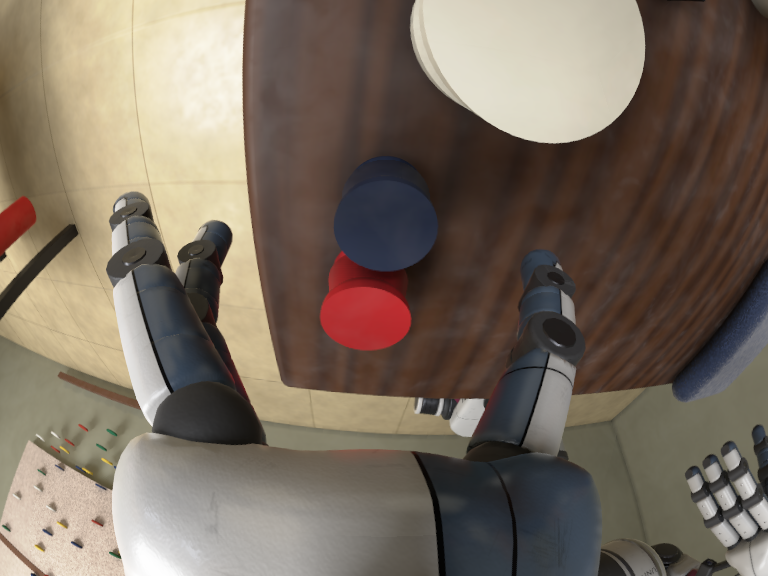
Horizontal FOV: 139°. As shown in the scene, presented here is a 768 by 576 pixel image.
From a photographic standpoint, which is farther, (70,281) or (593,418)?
(593,418)

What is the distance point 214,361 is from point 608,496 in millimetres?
3037

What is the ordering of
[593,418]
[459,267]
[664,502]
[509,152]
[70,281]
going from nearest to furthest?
[509,152], [459,267], [70,281], [664,502], [593,418]

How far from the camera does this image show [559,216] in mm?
214

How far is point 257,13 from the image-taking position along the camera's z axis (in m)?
0.126

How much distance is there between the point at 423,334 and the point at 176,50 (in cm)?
109.6

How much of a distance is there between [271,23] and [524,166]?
0.612 ft

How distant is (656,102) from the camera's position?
5.64 inches

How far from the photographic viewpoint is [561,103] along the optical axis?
0.099 meters

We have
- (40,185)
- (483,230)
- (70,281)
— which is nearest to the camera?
(483,230)

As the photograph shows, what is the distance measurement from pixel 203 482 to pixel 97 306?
2.191 metres

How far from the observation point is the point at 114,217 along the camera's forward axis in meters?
0.078

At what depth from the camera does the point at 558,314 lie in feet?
0.314

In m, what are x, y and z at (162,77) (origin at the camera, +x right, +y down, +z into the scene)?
(-0.719, -0.683, 0.687)

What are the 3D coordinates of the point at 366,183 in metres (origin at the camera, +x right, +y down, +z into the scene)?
(-0.009, -0.052, 0.150)

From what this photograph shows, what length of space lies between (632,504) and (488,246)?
308.8 centimetres

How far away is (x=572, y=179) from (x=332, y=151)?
0.171 metres

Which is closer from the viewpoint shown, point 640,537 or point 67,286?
point 67,286

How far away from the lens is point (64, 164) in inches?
31.82

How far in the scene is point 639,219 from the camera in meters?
0.209

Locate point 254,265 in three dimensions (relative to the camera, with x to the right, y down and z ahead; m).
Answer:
(-0.515, -0.090, 1.187)

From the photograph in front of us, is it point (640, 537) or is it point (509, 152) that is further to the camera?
point (640, 537)

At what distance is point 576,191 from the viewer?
0.199 metres
